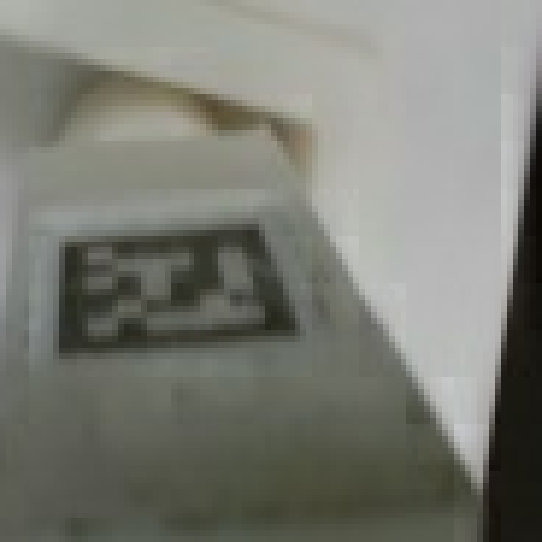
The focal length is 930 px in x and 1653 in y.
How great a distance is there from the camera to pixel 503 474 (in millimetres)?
163

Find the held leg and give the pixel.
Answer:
(185,462)

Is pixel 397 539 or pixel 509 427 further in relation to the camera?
pixel 509 427

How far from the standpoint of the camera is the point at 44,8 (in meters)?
0.112

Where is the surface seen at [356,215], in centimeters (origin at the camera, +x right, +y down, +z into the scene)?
(1.1, -0.4, 12.3)

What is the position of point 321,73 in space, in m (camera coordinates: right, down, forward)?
(0.006, -0.014, 0.119)

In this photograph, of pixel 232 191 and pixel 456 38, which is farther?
pixel 456 38

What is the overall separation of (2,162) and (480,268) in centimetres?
7.0

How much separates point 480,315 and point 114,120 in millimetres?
50

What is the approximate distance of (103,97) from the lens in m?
0.130

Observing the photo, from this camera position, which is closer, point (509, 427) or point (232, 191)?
point (232, 191)

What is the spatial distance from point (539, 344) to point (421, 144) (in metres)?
0.047

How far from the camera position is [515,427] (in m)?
0.162

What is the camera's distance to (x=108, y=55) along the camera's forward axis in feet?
0.374

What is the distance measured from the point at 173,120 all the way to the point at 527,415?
72 millimetres

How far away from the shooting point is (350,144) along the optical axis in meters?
0.121

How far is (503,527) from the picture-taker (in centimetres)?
16.4

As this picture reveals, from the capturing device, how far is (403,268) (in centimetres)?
12.5
